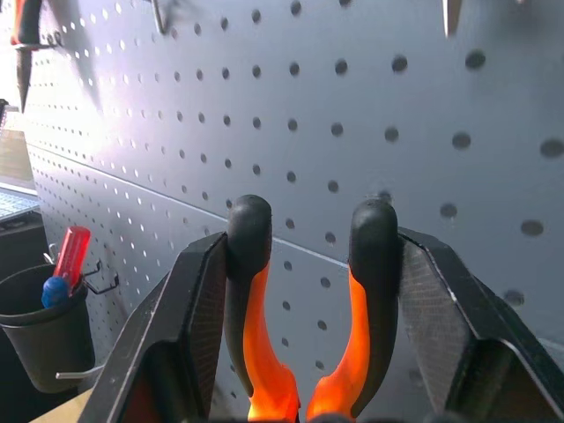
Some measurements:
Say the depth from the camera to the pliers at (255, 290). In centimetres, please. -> Approx. 9.5 cm
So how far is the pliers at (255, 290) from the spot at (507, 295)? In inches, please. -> Approx. 3.9 in
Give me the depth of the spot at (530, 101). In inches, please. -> Approx. 4.3 in
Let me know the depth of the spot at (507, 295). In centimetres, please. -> Approx. 12.9 cm
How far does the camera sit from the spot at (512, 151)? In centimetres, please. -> Approx. 11.7 cm
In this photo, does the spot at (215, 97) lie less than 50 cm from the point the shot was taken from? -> Yes
